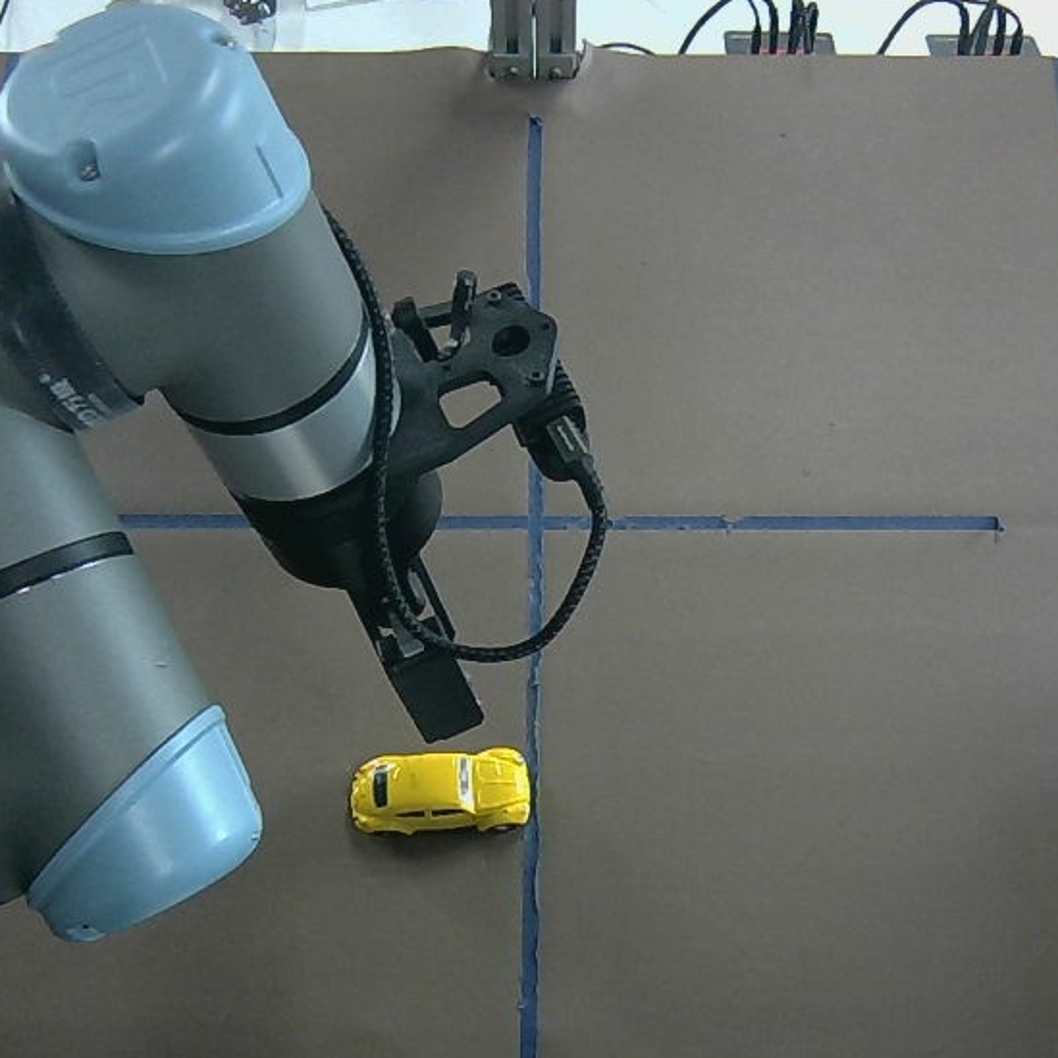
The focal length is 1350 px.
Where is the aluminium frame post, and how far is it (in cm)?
(530, 35), 99.2 cm
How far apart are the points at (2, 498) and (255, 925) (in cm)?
46.1
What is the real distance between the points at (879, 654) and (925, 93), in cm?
46.9
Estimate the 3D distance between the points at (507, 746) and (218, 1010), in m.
0.230
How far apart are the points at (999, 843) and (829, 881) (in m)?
0.107
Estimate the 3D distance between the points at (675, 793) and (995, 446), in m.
0.336
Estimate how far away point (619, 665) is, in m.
0.860
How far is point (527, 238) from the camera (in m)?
0.978
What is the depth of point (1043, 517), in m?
0.899
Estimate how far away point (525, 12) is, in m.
0.972
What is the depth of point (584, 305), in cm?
96.4
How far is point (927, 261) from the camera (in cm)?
97.8
